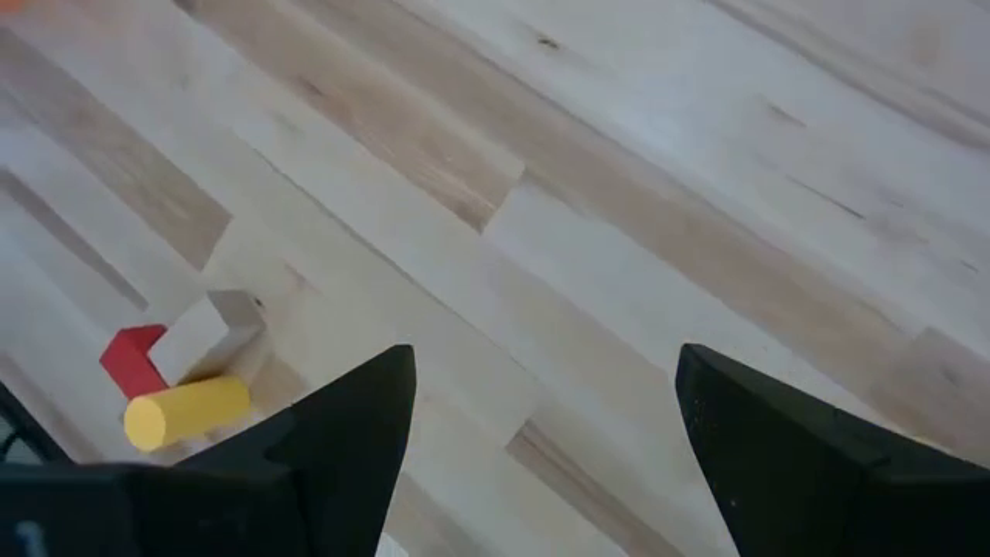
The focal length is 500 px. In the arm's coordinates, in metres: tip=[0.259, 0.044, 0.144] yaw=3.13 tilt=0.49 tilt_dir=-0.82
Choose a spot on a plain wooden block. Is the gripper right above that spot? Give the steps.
Plain wooden block: pixel (218, 325)
Going straight down, the gripper lands at: (626, 318)
Error right in the image ≈ -0.227 m
Error up in the image ≈ -0.009 m
Image right, in the arm's axes = (cos(yaw), sin(yaw)) = (cos(3.13), sin(3.13)) = (-1.000, 0.012)
Image up, in the arm's axes = (-sin(yaw), cos(yaw)) = (-0.012, -1.000)
Move = error right × image right + error up × image up = -0.227 × (-1.000, 0.012) + (-0.009) × (-0.012, -1.000) = (0.227, 0.006) m
Target = tip + move = (0.259, 0.044) + (0.227, 0.006) = (0.486, 0.050) m
Distance to move = √(0.227² + 0.006²) = 0.227 m
Lined up (within 0.02 m)? 0.227 ≥ 0.02, so no
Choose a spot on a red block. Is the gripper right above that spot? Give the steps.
Red block: pixel (129, 365)
Going straight down, the gripper lands at: (626, 318)
Error right in the image ≈ -0.297 m
Error up in the image ≈ -0.036 m
Image right, in the arm's axes = (cos(yaw), sin(yaw)) = (cos(3.13), sin(3.13)) = (-1.000, 0.012)
Image up, in the arm's axes = (-sin(yaw), cos(yaw)) = (-0.012, -1.000)
Move = error right × image right + error up × image up = -0.297 × (-1.000, 0.012) + (-0.036) × (-0.012, -1.000) = (0.297, 0.032) m
Target = tip + move = (0.259, 0.044) + (0.297, 0.032) = (0.556, 0.076) m
Distance to move = √(0.297² + 0.032²) = 0.299 m
Lined up (within 0.02 m)? 0.299 ≥ 0.02, so no
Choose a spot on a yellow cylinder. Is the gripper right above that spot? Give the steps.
Yellow cylinder: pixel (174, 415)
Going straight down, the gripper lands at: (626, 318)
Error right in the image ≈ -0.231 m
Error up in the image ≈ -0.056 m
Image right, in the arm's axes = (cos(yaw), sin(yaw)) = (cos(3.13), sin(3.13)) = (-1.000, 0.012)
Image up, in the arm's axes = (-sin(yaw), cos(yaw)) = (-0.012, -1.000)
Move = error right × image right + error up × image up = -0.231 × (-1.000, 0.012) + (-0.056) × (-0.012, -1.000) = (0.232, 0.053) m
Target = tip + move = (0.259, 0.044) + (0.232, 0.053) = (0.491, 0.097) m
Distance to move = √(0.232² + 0.053²) = 0.238 m
Lined up (within 0.02 m)? 0.238 ≥ 0.02, so no
